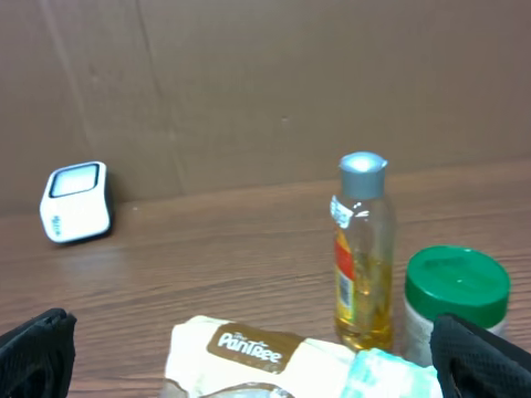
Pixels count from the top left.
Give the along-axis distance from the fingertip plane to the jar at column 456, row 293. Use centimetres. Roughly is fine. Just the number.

12

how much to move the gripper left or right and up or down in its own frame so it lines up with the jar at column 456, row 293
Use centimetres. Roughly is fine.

13 to the right, 8 down

